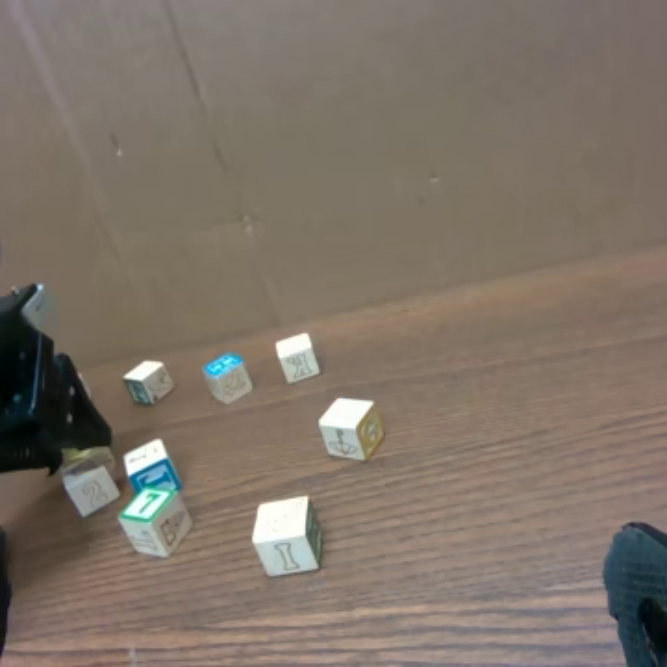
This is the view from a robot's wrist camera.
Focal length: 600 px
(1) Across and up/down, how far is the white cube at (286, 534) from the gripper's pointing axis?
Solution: 20 millimetres to the left, 164 millimetres down
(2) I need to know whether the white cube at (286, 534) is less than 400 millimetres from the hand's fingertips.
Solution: Yes
